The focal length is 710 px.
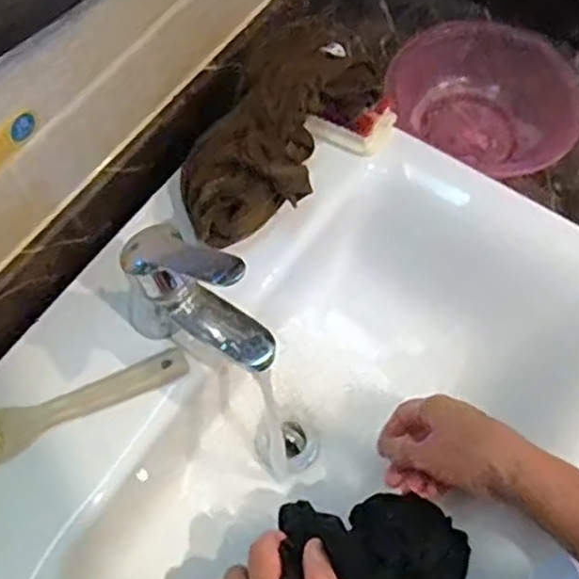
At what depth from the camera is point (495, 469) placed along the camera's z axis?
0.481 m

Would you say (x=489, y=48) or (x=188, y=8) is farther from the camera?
(x=489, y=48)

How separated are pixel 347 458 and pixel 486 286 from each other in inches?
7.98

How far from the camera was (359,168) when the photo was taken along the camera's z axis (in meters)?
0.646

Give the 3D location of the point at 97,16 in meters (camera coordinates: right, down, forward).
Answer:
(-0.143, -0.203, 0.519)

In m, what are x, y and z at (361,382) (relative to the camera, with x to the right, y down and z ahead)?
(0.068, 0.087, 0.677)

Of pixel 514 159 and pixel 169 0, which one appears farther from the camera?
pixel 514 159

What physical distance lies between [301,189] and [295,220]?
0.088m

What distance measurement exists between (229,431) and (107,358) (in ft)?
0.487

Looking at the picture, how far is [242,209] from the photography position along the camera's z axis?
563 millimetres

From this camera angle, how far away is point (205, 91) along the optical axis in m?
0.701

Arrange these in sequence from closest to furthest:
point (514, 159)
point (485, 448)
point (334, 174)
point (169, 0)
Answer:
1. point (485, 448)
2. point (169, 0)
3. point (334, 174)
4. point (514, 159)

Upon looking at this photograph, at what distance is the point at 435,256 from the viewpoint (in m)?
0.668

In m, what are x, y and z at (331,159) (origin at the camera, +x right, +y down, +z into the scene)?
(0.038, -0.118, 0.644)

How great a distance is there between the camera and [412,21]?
895mm

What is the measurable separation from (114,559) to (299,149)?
0.361 metres

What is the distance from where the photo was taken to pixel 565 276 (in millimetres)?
643

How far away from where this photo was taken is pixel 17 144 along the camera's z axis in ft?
1.708

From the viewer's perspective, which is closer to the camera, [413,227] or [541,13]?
[413,227]

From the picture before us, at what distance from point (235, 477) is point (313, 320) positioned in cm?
15.8

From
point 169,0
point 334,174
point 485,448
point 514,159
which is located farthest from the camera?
point 514,159

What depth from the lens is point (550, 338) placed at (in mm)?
659

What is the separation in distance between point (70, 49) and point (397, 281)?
352 mm
